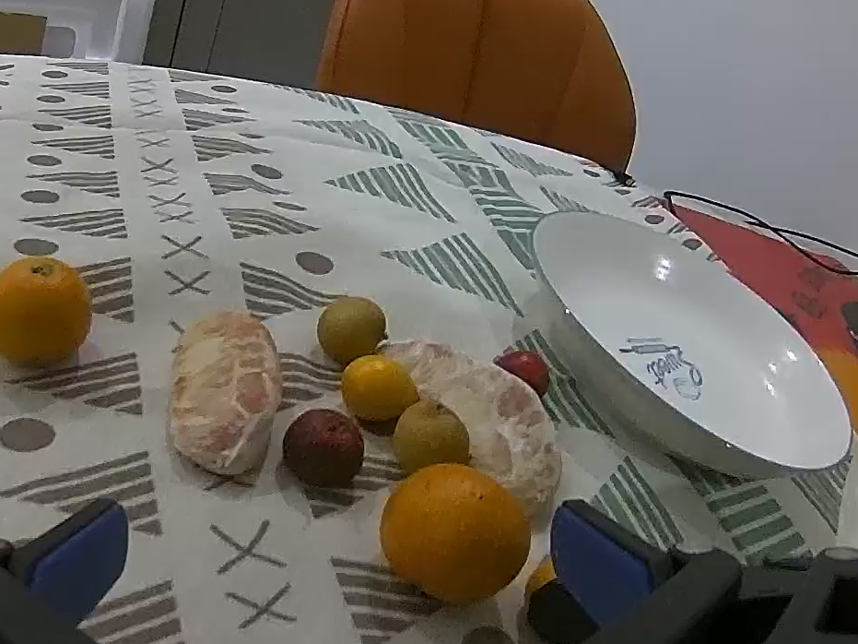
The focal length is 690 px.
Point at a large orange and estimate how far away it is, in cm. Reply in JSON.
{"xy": [453, 531], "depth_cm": 17.8}
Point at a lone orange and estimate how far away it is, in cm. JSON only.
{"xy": [36, 310], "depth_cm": 20.6}
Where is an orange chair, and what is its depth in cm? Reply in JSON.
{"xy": [476, 42], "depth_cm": 81.2}
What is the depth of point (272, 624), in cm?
17.4
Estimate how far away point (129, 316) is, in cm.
25.2
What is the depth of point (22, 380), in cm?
21.3
